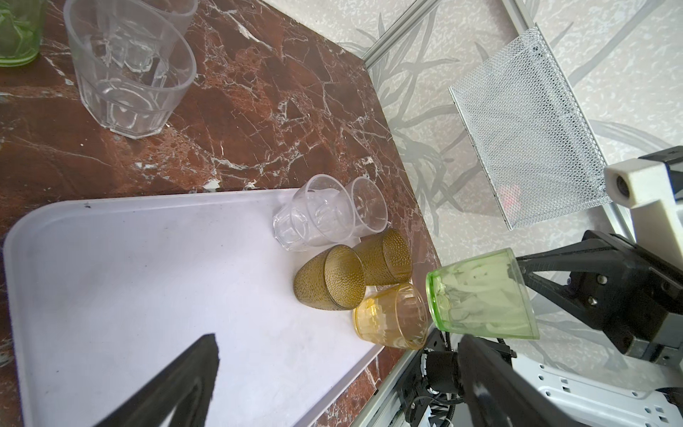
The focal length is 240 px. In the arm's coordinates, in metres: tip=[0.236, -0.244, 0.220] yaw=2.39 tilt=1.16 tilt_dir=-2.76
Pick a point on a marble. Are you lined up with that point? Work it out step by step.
Marble: at (278, 117)
Going straight down, the gripper lands at: (182, 356)
Error right in the image ≈ 0.053 m
Error up in the image ≈ 0.334 m
Image right, in the arm's axes = (cos(yaw), sin(yaw)) = (cos(2.39), sin(2.39)) = (-0.731, 0.683)
Image up, in the arm's axes = (-sin(yaw), cos(yaw)) = (-0.683, -0.731)
Move = error right × image right + error up × image up = 0.053 × (-0.731, 0.683) + 0.334 × (-0.683, -0.731) = (-0.267, -0.208) m
Target = tip + move = (0.236, -0.244) + (-0.267, -0.208) = (-0.031, -0.452) m
Length of the move = √((-0.267)² + (-0.208)²) = 0.338 m
Lined up (within 0.02 m)? 0.338 ≥ 0.02, so no
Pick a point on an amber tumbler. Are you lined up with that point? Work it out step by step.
Amber tumbler: at (331, 279)
Going straight down, the gripper lands at: (182, 356)
Error right in the image ≈ 0.111 m
Error up in the image ≈ 0.069 m
Image right, in the arm's axes = (cos(yaw), sin(yaw)) = (cos(2.39), sin(2.39)) = (-0.731, 0.683)
Image up, in the arm's axes = (-sin(yaw), cos(yaw)) = (-0.683, -0.731)
Move = error right × image right + error up × image up = 0.111 × (-0.731, 0.683) + 0.069 × (-0.683, -0.731) = (-0.128, 0.025) m
Target = tip + move = (0.236, -0.244) + (-0.128, 0.025) = (0.108, -0.219) m
Length of the move = √((-0.128)² + 0.025²) = 0.130 m
Lined up (within 0.02 m)? 0.130 ≥ 0.02, so no
